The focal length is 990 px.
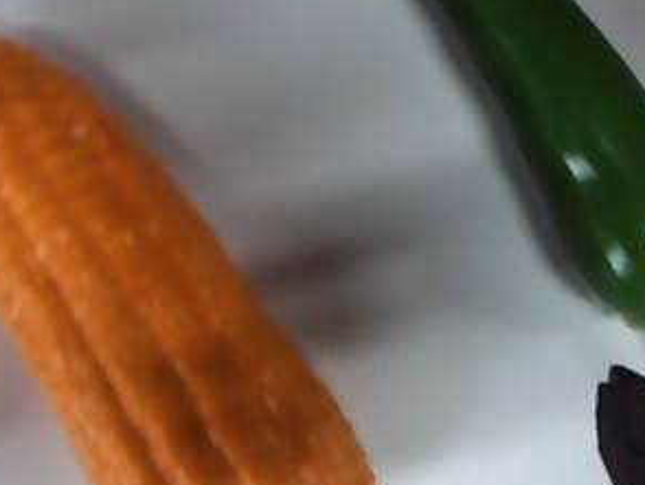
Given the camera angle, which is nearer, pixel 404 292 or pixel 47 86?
pixel 47 86

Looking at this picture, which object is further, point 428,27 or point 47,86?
point 428,27

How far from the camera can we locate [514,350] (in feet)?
0.765

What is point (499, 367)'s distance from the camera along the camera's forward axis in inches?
9.15

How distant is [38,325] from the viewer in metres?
0.173

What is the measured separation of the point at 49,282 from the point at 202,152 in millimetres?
67

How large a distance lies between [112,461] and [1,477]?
0.050m

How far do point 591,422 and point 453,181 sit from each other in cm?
6.3

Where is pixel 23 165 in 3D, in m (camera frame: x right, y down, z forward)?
(-0.053, -0.014, 0.173)

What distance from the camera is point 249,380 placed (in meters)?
0.169

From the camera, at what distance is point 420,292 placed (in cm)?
23.3

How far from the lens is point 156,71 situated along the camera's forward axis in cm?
23.1

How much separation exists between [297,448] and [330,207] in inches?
3.13

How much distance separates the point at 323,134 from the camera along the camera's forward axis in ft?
0.768

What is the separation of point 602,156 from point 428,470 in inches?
3.15

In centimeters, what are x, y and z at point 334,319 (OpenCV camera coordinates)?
(0.3, 1.8, 23.0)

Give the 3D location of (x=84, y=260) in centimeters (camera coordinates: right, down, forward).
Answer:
(-4.1, 0.3, 17.1)

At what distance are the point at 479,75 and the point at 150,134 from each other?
79 mm

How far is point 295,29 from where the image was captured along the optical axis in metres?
0.235

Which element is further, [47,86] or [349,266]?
[349,266]

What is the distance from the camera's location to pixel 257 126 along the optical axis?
0.232m
